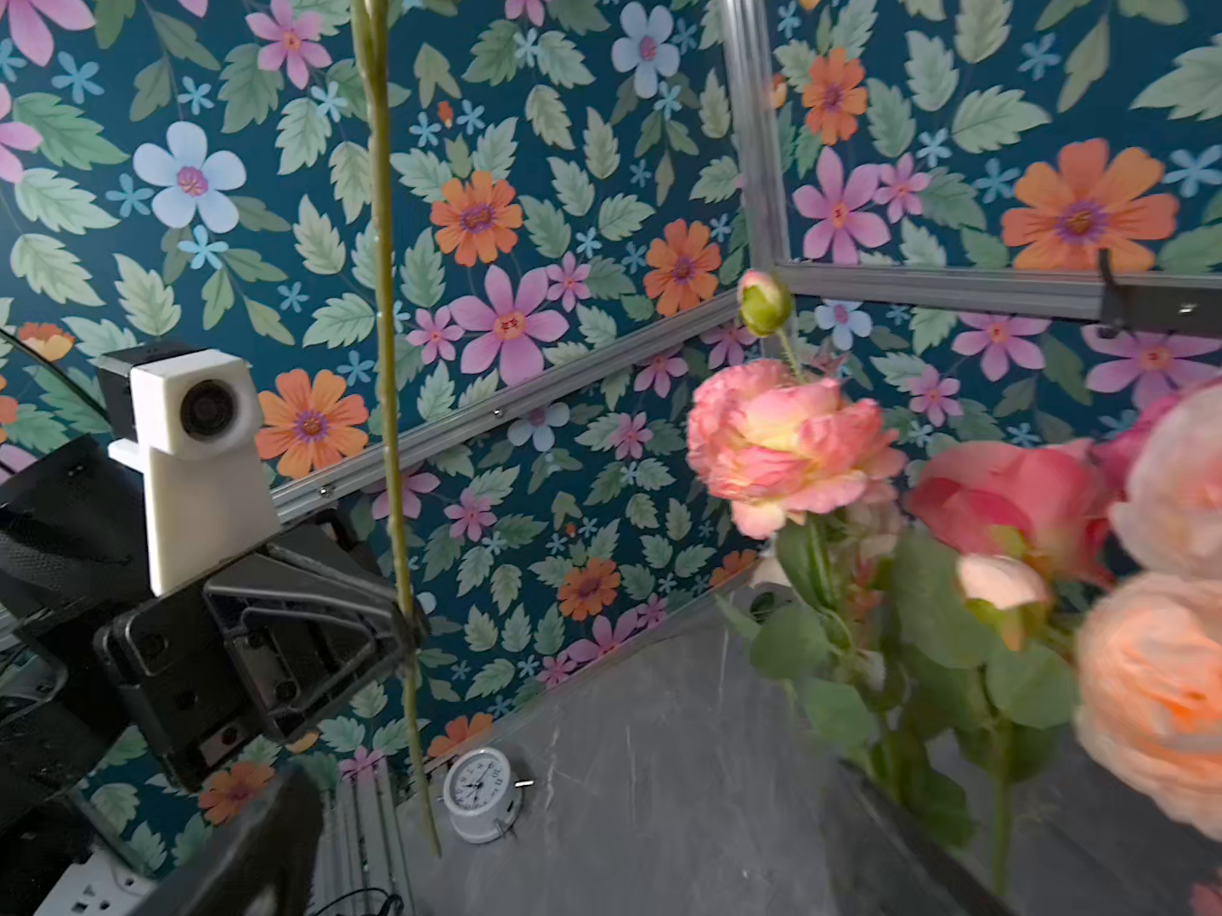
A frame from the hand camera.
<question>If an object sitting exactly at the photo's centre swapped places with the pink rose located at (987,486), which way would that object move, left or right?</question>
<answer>right</answer>
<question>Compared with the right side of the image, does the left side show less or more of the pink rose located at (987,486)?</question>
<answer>less</answer>
